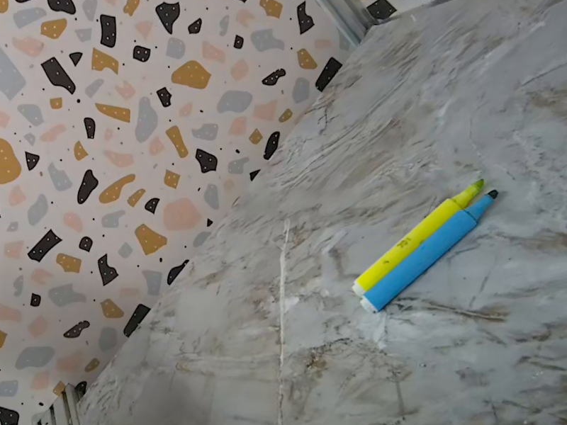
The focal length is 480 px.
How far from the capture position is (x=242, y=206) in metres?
0.706

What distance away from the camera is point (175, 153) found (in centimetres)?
75.4

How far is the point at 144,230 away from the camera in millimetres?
737

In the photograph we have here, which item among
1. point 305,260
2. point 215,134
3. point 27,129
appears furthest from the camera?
point 215,134

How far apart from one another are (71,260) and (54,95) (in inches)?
9.36

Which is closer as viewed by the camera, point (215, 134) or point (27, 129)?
point (27, 129)

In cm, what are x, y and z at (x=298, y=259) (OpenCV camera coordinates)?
(0.9, 4.7, 53.7)

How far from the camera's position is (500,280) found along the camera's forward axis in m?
0.379

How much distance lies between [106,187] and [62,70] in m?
0.177

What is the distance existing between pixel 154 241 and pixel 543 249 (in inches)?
20.32

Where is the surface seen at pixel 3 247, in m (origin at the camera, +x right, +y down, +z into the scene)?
(-0.411, 0.048, 0.629)

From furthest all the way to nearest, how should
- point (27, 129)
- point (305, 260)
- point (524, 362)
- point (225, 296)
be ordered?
1. point (27, 129)
2. point (225, 296)
3. point (305, 260)
4. point (524, 362)

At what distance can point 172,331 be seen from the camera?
1.976ft

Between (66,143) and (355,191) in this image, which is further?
(66,143)

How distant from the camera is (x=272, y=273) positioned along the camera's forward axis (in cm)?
54.6

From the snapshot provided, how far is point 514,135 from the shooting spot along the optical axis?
1.536ft

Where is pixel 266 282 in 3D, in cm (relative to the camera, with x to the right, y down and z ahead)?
(-2.3, 7.2, 54.2)

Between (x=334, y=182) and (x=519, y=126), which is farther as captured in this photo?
(x=334, y=182)

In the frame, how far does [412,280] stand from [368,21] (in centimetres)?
56.1

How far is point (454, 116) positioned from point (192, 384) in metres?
0.359

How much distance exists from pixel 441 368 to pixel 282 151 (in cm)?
43.7

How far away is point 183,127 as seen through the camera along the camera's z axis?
75.7 centimetres

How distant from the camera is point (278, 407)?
1.349 feet
